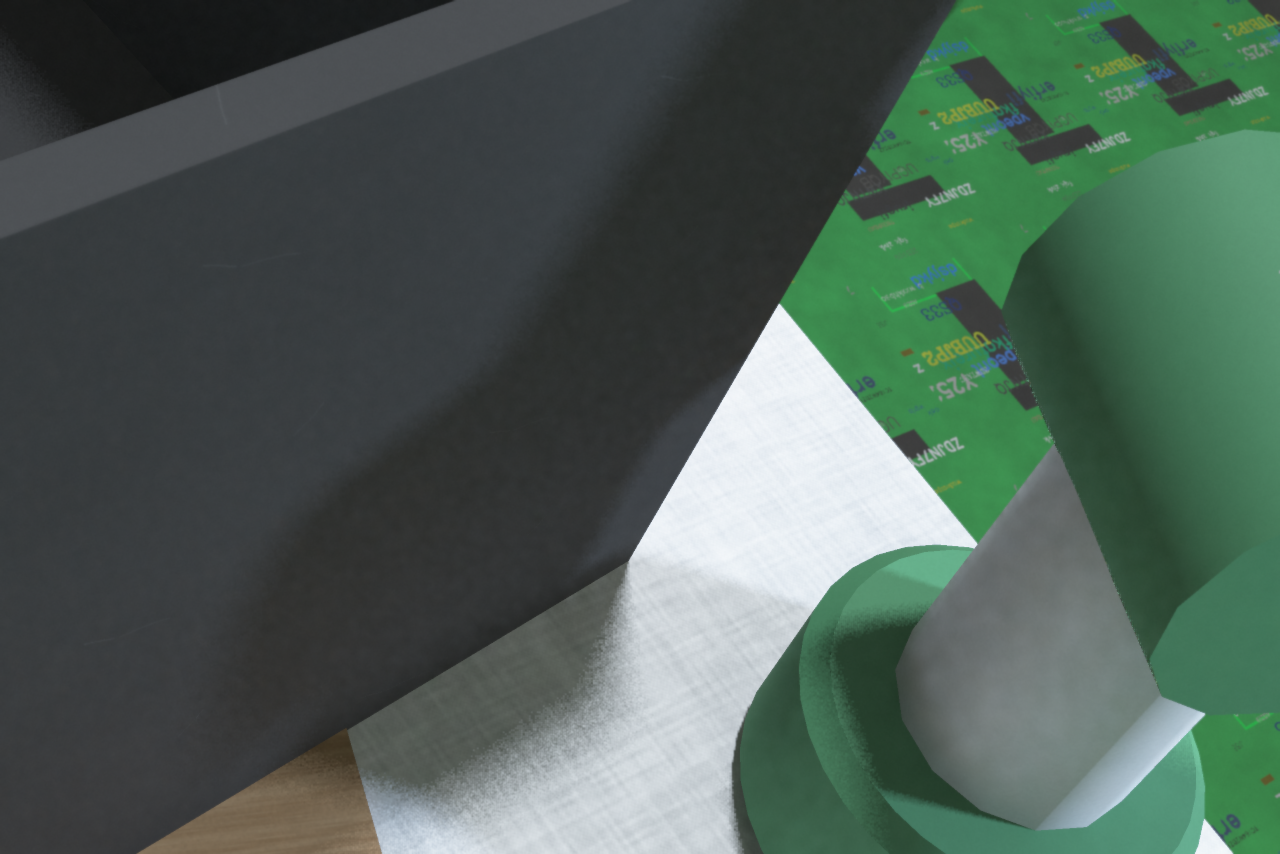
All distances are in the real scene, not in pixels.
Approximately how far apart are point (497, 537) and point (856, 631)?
0.221ft

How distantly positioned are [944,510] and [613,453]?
11.5 centimetres

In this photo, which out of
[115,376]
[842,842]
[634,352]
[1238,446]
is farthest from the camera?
[842,842]

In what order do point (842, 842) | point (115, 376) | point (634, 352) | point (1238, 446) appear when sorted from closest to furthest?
1. point (115, 376)
2. point (1238, 446)
3. point (634, 352)
4. point (842, 842)

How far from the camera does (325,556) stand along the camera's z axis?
0.332 meters

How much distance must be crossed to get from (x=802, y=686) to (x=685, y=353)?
6.3 centimetres

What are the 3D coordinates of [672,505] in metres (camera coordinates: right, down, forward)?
(0.006, 0.015, 0.457)

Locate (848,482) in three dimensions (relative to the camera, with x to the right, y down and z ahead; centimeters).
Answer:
(4.2, 1.1, 47.7)

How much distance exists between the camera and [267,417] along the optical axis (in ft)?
0.931

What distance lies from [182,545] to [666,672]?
0.153 meters

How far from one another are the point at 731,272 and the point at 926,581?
3.28 inches

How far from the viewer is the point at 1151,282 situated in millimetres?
334

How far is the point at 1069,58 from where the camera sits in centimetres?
220.9

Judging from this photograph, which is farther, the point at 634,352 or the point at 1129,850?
the point at 1129,850

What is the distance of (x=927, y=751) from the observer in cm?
39.2

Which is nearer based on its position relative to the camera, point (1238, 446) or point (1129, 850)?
point (1238, 446)

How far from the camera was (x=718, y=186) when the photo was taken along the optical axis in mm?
332

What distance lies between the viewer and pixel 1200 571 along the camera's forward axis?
12.45 inches

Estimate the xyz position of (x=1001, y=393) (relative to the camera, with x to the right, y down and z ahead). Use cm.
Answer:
(28.7, -2.7, 188.0)

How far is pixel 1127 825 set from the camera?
0.399 m

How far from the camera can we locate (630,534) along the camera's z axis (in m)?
0.432

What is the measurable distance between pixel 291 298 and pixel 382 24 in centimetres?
16.7

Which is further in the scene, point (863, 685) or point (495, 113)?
point (863, 685)
